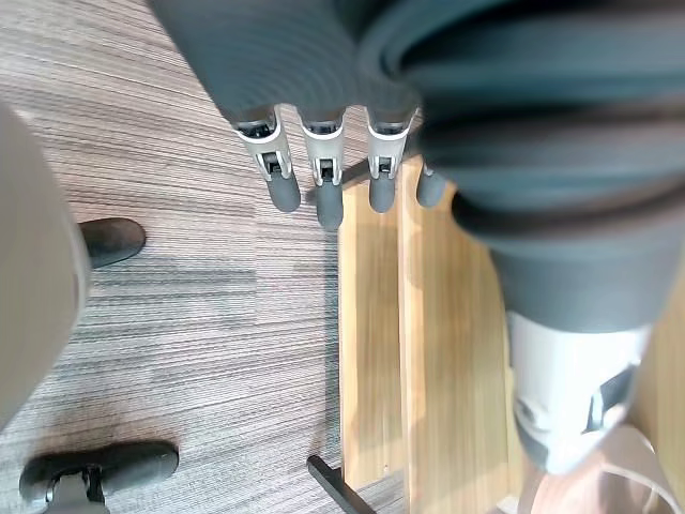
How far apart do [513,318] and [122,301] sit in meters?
0.55

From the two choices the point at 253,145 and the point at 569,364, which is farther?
the point at 253,145

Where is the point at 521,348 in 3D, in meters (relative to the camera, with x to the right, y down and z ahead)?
(0.038, 0.019, 0.072)

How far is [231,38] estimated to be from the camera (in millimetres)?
58

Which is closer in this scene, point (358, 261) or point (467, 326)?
point (467, 326)

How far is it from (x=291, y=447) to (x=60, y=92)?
26.51 inches

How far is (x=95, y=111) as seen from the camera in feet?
1.52

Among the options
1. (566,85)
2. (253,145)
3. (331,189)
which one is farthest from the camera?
(331,189)

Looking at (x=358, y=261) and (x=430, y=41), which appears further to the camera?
(x=358, y=261)

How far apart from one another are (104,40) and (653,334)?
81.0cm

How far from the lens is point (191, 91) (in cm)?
53.0

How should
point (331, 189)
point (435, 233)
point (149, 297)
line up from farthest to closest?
1. point (149, 297)
2. point (435, 233)
3. point (331, 189)

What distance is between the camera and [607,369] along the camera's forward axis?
0.06 m

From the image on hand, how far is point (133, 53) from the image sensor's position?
1.606ft

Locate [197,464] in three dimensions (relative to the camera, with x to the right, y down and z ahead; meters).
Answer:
(-0.251, 0.325, 0.525)

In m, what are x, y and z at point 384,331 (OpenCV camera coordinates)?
(0.063, 0.125, 0.604)

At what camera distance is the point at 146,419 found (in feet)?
1.61

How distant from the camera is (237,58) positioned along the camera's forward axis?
0.06 meters

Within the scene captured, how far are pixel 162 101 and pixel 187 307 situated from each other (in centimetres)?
32.9

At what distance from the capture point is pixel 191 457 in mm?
520

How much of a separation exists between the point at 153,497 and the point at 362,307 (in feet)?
1.44

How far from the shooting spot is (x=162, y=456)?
48.4cm

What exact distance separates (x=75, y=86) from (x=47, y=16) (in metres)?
0.10
